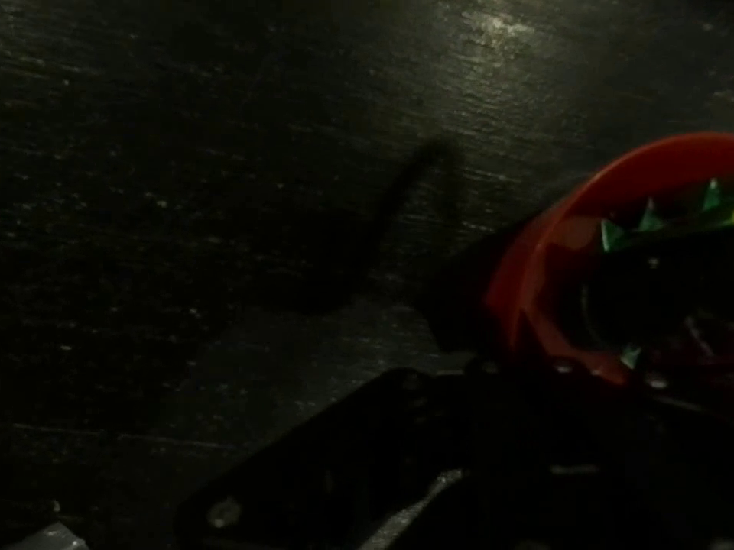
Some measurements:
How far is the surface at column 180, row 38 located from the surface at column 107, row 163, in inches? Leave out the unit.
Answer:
1.7
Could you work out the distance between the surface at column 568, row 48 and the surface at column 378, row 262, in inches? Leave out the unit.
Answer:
3.9
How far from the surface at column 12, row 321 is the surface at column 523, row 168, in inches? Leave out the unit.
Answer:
6.7
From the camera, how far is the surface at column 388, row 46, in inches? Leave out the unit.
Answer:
7.2
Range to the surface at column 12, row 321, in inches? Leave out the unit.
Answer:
6.9
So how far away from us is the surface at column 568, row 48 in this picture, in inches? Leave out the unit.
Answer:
7.5
